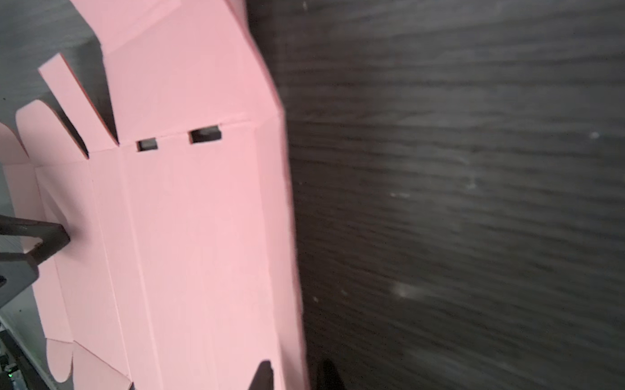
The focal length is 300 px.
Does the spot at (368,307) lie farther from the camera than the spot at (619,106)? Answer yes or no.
Yes
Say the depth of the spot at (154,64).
It's roughly 107 millimetres from the lens.
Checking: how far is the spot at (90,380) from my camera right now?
Its depth is about 218 millimetres.
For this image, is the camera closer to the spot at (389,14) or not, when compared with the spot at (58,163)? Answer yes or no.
Yes
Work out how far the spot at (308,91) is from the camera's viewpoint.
It's roughly 89 millimetres from the lens.
